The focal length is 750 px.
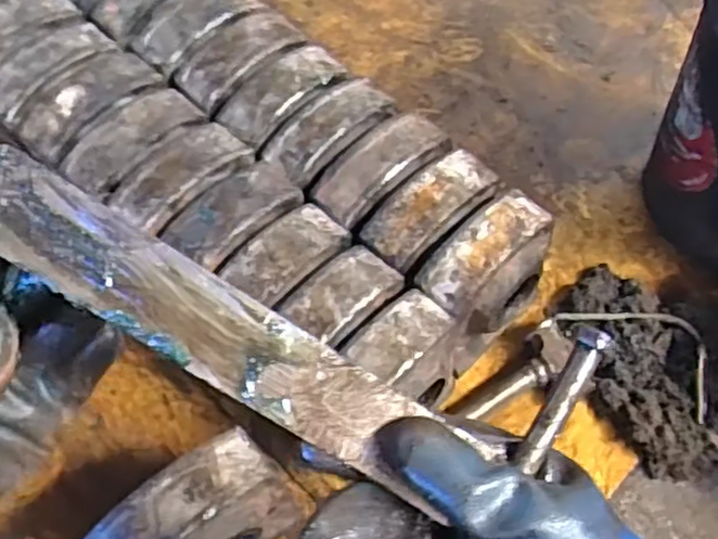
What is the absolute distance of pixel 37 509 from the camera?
89.5cm

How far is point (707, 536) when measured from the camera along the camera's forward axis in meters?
0.836

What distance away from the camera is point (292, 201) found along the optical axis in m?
0.842

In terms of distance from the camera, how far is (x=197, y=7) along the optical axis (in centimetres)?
97.7

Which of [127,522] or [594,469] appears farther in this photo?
[594,469]

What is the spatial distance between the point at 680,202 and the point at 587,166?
158 millimetres

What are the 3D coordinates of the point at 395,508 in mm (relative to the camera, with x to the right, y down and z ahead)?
(15, 96, 296)

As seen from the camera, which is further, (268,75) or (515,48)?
(515,48)

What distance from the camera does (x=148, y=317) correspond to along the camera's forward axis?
0.301 m

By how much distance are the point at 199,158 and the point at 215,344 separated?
58.3 cm

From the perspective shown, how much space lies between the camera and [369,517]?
0.282 metres

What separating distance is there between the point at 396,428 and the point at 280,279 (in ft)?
1.604

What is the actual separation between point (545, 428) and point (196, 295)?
0.492ft

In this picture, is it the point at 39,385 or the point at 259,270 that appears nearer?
the point at 39,385

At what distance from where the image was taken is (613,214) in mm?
1038

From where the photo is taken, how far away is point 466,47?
1.198 metres

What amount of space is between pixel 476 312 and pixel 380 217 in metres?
0.147

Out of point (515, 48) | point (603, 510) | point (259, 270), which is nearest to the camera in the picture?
point (603, 510)

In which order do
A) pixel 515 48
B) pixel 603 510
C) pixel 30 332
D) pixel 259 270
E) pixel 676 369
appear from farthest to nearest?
pixel 515 48
pixel 676 369
pixel 259 270
pixel 30 332
pixel 603 510

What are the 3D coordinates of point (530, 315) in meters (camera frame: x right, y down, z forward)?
(0.225, 0.060, 0.953)

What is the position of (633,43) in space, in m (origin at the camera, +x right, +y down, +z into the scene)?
(0.461, -0.375, 1.231)

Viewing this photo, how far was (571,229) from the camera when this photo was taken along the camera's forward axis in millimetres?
1015

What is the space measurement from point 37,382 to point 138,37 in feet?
2.255
